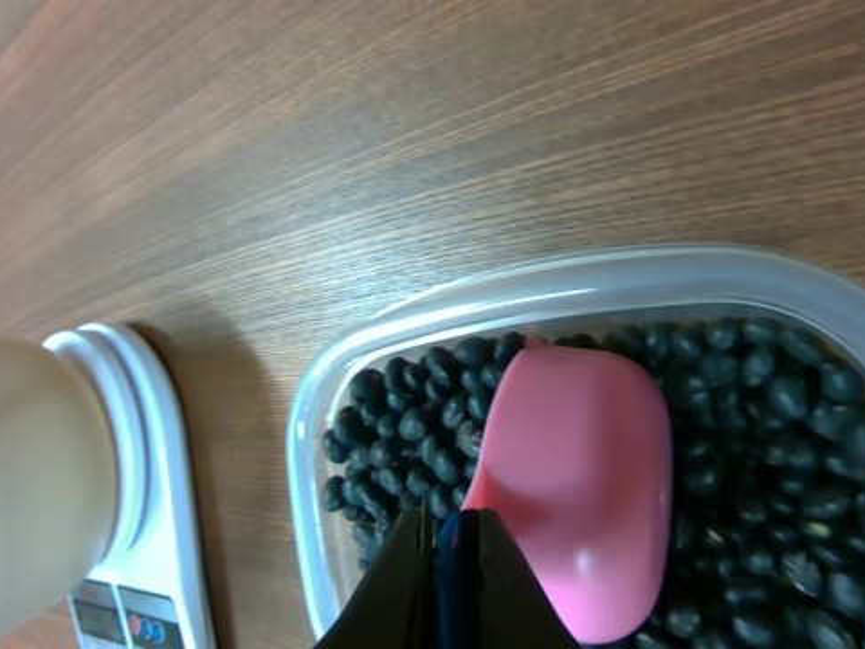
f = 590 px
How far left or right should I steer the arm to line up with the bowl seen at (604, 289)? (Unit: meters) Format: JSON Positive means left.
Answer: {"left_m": -0.03}
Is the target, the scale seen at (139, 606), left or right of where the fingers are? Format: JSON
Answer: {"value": "left"}
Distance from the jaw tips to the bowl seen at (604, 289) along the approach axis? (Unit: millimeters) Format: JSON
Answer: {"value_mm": 43}
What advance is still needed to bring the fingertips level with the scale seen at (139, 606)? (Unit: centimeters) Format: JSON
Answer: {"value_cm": 17}
